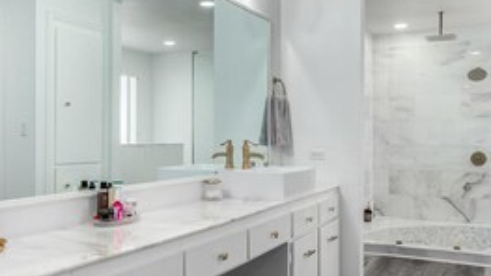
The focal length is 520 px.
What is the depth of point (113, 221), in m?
2.061
